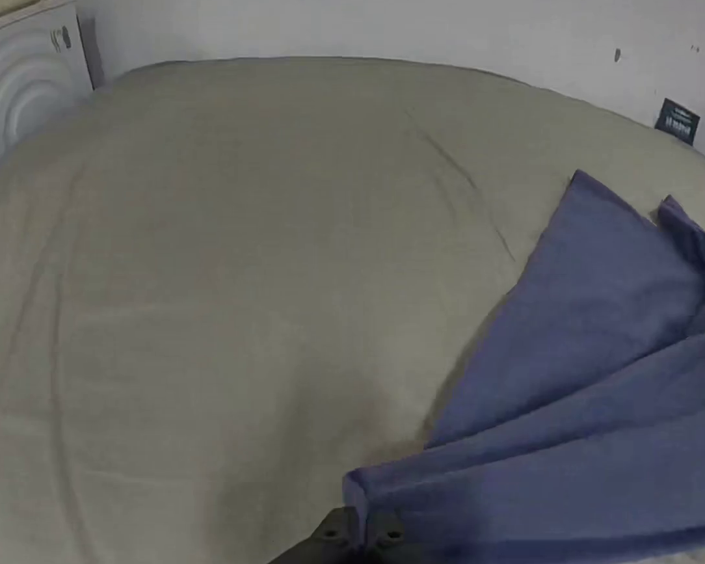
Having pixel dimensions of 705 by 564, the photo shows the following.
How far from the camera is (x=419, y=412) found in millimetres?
183

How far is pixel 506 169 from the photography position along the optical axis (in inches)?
15.46

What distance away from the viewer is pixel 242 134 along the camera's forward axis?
43.7 centimetres

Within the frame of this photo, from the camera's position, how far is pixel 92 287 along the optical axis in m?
0.248

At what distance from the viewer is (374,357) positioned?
206mm

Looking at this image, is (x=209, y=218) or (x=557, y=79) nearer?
(x=209, y=218)

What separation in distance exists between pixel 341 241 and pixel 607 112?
1061mm

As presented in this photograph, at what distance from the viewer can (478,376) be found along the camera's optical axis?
19.5 cm

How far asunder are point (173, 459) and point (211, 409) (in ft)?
0.113

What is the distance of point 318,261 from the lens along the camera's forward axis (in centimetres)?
26.3

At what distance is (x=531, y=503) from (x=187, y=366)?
201 millimetres

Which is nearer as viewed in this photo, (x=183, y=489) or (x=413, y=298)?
(x=183, y=489)

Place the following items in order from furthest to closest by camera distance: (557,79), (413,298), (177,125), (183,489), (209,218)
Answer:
(557,79), (177,125), (209,218), (413,298), (183,489)

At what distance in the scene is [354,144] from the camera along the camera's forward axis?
411mm

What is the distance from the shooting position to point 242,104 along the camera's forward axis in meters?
0.542

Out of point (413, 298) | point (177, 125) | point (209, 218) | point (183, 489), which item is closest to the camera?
point (183, 489)

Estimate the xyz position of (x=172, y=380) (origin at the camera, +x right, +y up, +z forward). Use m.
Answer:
(-0.105, -0.054, 0.194)

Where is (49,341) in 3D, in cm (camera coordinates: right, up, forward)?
(-22.5, -3.1, 21.4)

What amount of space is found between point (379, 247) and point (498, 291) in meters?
0.092

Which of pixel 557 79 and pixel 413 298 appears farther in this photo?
pixel 557 79

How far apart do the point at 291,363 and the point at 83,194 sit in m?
0.350

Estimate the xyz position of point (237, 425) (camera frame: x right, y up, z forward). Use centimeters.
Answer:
(-6.1, -7.2, 17.6)

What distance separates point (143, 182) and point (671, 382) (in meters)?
0.510
